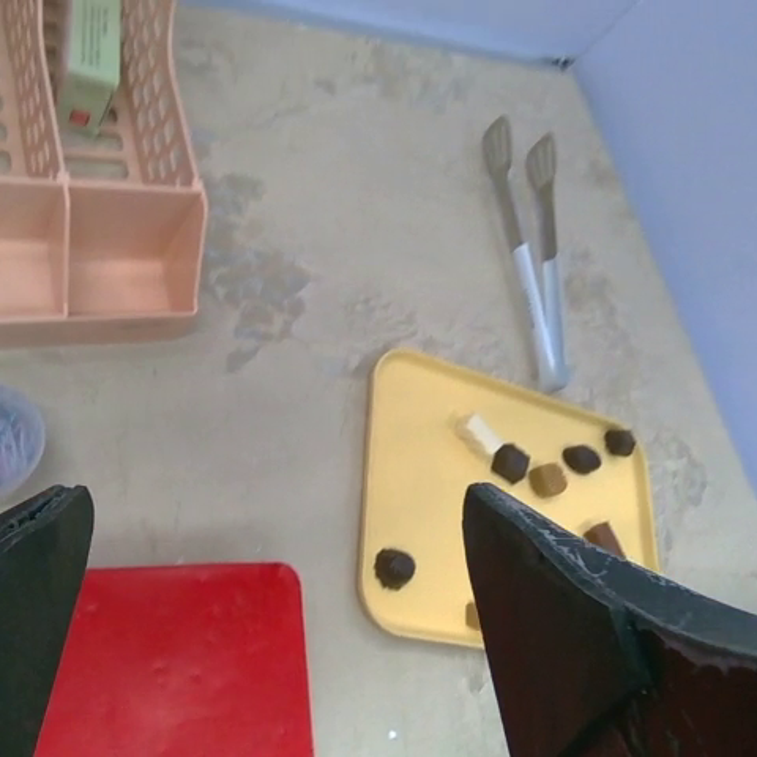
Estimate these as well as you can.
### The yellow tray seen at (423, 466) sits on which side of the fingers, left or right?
right

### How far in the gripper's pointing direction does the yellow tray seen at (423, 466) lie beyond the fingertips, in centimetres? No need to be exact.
23

